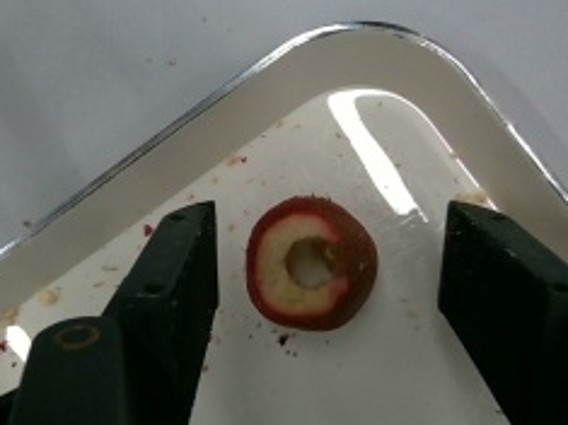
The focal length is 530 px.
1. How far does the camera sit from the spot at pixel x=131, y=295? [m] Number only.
0.07
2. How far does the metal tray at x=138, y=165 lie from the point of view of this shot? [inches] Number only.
5
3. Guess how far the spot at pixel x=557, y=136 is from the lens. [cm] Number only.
12
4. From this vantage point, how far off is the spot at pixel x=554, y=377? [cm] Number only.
7
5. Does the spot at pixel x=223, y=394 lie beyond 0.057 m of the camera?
Yes
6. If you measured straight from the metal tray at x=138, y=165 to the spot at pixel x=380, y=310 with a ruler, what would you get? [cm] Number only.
7
